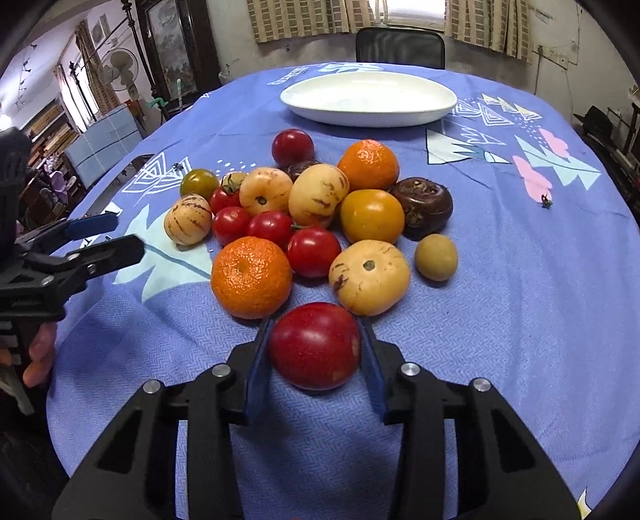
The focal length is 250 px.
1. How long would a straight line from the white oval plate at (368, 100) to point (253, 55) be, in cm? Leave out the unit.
146.7
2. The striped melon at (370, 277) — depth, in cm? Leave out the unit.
11.5
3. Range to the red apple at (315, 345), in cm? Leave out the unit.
9.0
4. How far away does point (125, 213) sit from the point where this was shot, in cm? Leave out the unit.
23.4
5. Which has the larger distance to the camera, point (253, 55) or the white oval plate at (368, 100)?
point (253, 55)
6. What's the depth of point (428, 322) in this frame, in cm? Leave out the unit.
12.2
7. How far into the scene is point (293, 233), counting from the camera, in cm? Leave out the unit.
15.2
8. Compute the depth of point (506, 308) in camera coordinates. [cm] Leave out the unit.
11.4
